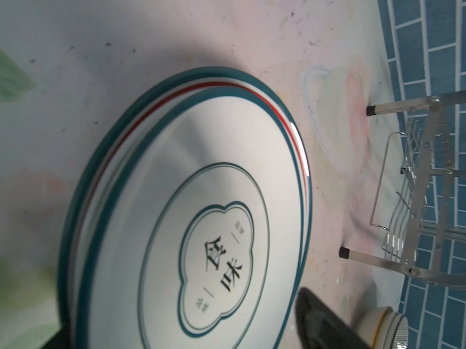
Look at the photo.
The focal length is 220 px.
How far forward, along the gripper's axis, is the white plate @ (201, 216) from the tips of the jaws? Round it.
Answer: ~5 cm
